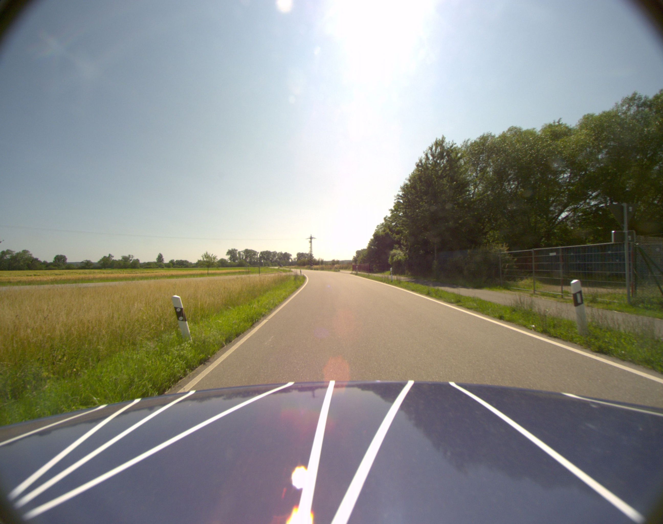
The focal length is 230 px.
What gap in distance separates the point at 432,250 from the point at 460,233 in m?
7.91

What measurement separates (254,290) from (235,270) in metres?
59.8

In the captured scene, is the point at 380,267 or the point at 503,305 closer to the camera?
the point at 503,305

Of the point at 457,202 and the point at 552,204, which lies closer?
the point at 457,202

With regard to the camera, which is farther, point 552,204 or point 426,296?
point 552,204

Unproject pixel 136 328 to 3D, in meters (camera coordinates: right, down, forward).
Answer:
(-4.46, 1.45, 5.30)

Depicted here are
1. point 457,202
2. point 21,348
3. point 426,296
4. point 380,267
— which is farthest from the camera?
point 380,267

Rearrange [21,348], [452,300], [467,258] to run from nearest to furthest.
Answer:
[21,348] → [452,300] → [467,258]

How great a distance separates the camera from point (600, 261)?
63.5 feet

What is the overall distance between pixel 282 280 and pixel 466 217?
54.2 feet

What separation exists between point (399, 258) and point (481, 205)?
8.88 m

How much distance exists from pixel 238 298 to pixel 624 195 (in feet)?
98.0

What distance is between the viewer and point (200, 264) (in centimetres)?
4050

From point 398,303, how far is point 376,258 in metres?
25.5

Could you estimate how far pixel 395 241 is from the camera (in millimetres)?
34381

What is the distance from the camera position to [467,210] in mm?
21241

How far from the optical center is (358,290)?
1366 cm

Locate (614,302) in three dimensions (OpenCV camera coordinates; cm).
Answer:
(844, 113, 697)

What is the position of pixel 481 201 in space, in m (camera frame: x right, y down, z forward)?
(13.38, -5.70, 21.01)

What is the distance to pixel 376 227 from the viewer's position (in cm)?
3899

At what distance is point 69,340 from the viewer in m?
4.13

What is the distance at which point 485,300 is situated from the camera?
9.32 metres

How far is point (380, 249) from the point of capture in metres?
34.6
